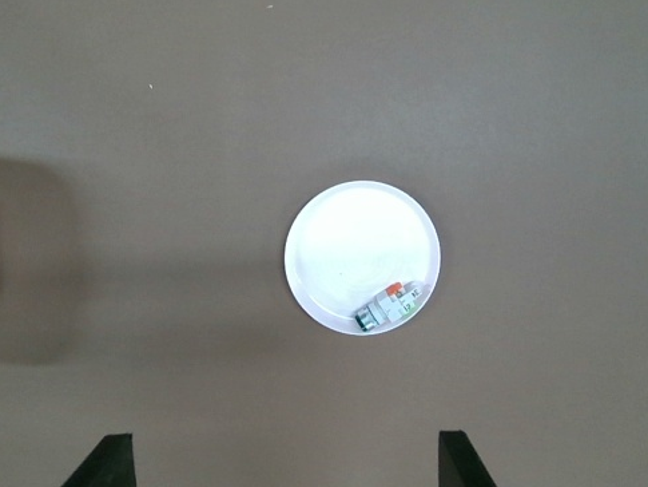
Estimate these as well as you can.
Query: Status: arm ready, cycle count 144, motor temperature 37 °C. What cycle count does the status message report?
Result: The status message reports a cycle count of 144.
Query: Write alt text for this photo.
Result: A small component with an orange part rests in a round dish on a plain brownish-grey surface.
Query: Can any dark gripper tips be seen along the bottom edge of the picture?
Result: Yes, two dark tips poke in at the bottom.
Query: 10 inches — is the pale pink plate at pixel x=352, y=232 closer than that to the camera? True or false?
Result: False
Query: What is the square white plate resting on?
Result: The plate is round; it's on a plain brownish-grey surface.
